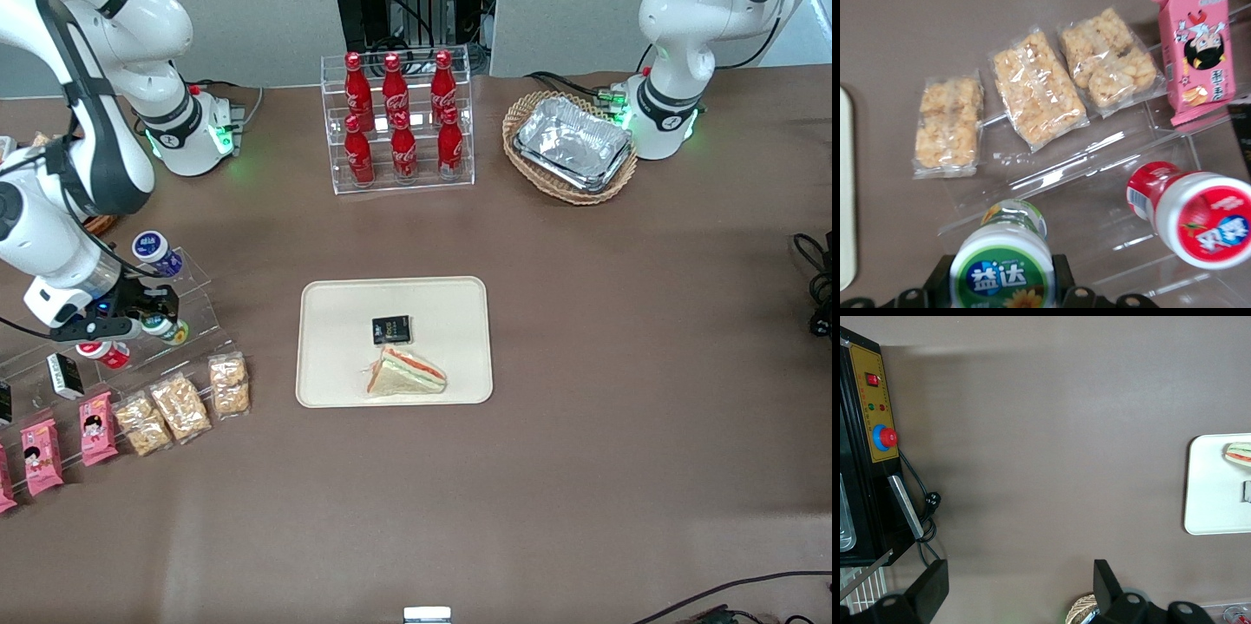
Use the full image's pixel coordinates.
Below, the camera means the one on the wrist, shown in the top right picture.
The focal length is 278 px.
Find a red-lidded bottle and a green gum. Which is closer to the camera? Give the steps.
Red-lidded bottle: pixel (1204, 221), depth ≈ 15.4 cm
Green gum: pixel (1000, 286), depth ≈ 13.4 cm
Depths: 13.4 < 15.4
Closer: green gum
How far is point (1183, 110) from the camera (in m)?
0.253
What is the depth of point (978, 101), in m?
0.296
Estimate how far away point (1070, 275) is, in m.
0.122
